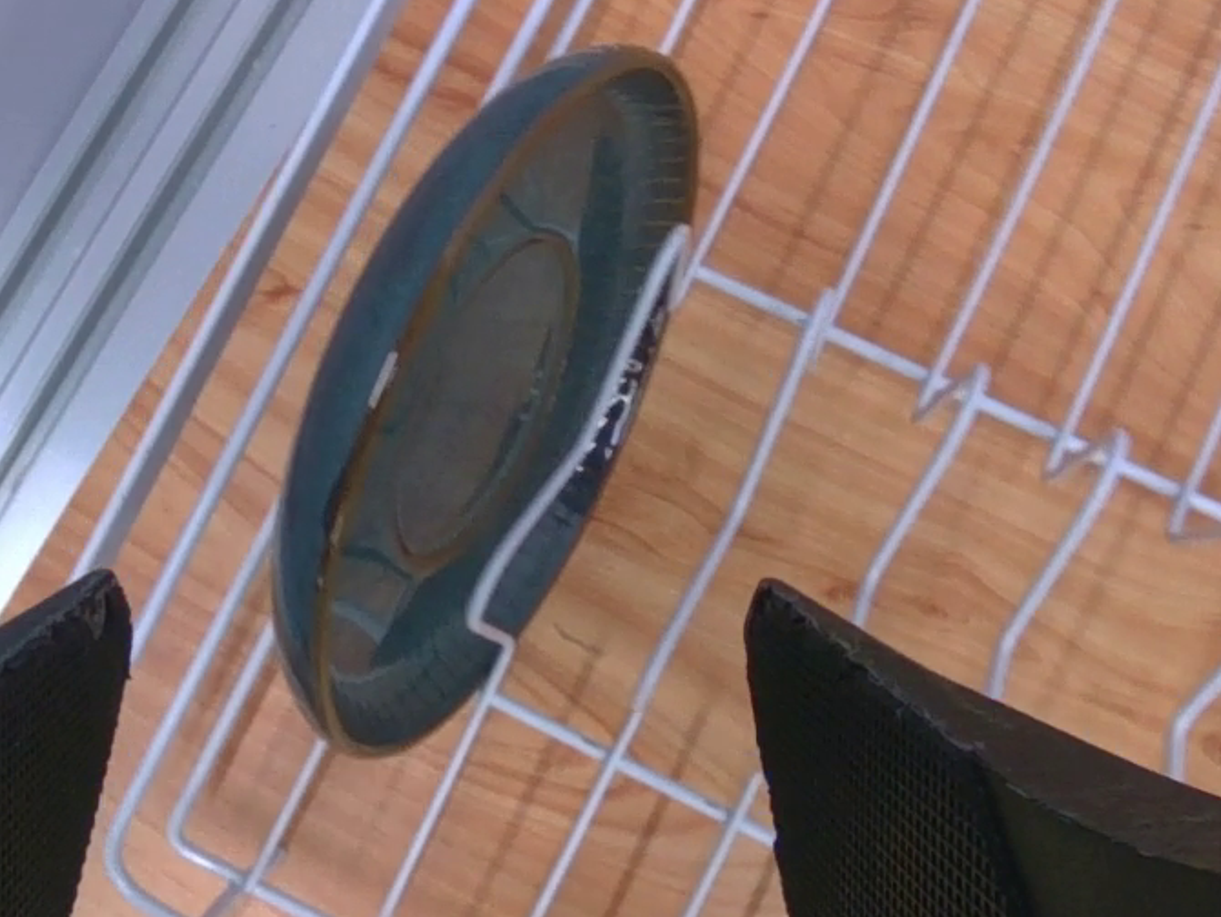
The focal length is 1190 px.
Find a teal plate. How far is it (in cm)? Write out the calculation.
Pixel: (461, 369)
Endpoints: (322, 737), (629, 47)
Size in pixels = sqrt((629 - 322)^2 + (737 - 47)^2) = 755 px
True size: about 12.4 cm
Depth = focal length * true size / size in pixels = 1190 * 12.4 / 755 = 19.5 cm
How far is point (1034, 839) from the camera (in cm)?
7.6
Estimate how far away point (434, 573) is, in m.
0.229
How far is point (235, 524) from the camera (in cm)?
29.7
